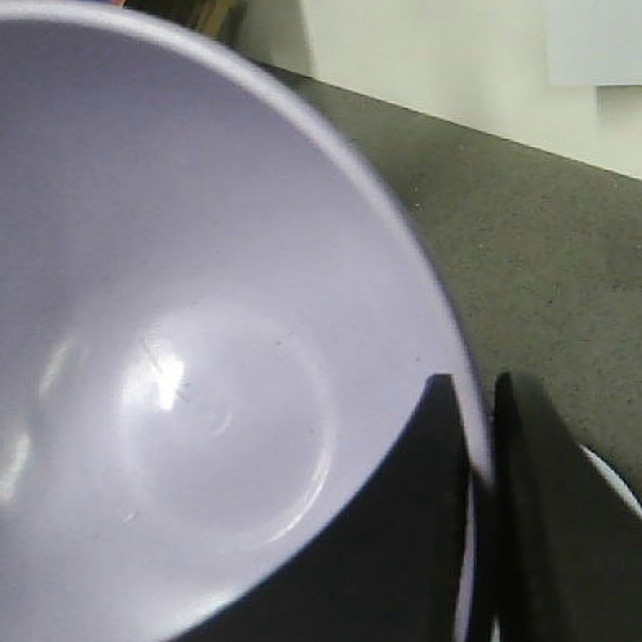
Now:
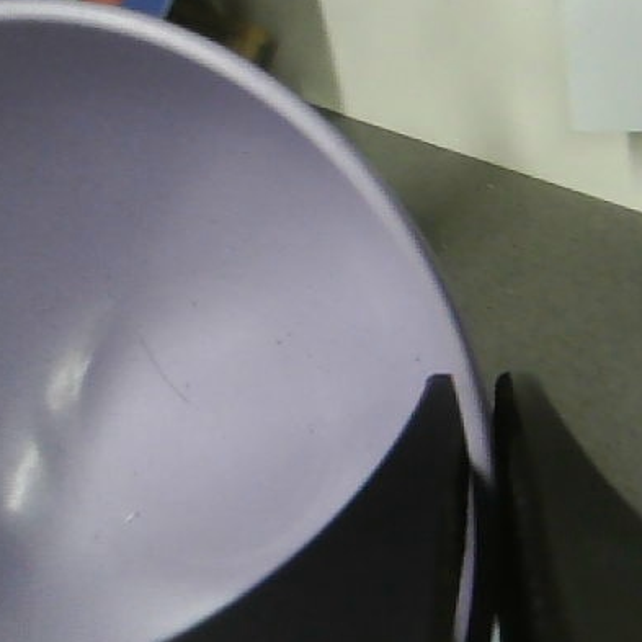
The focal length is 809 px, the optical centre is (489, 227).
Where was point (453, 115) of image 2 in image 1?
[425, 77]
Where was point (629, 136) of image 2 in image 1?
[598, 91]
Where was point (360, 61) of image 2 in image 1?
[332, 25]
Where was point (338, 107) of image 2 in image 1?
[310, 71]
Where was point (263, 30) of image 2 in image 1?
out of view
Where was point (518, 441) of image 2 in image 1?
on the gripper
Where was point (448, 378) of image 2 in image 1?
on the gripper
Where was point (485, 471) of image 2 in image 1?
on the gripper
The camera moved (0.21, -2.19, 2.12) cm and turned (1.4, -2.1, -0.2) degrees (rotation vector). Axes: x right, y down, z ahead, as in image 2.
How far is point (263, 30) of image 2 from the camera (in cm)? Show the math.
Match in image 1: out of view, so can't triangulate
Estimated depth ~ 97.4 cm
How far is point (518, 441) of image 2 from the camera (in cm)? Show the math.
Match in image 1: it moves with the camera, so can't triangulate
Estimated depth ~ 9.4 cm
